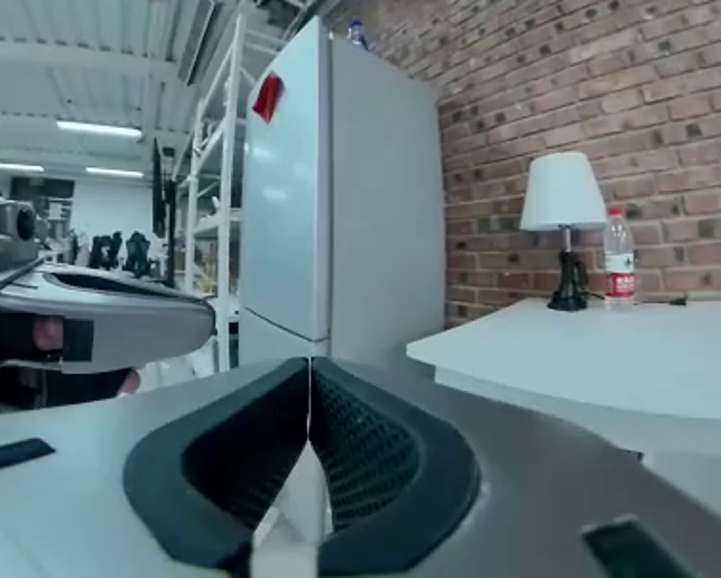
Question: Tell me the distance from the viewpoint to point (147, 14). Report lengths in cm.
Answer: In camera coordinates, point (147, 14) has a depth of 123.9 centimeters.

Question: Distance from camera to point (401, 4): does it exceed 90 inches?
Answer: no

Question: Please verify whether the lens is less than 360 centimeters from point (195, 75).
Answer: yes

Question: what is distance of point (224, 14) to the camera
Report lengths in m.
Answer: Point (224, 14) has a depth from the camera of 1.290 meters.

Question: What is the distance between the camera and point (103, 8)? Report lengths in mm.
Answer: Looking through the camera, point (103, 8) is about 997 millimeters away.

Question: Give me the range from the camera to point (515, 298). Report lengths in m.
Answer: The camera sees point (515, 298) at a depth of 0.884 meters.

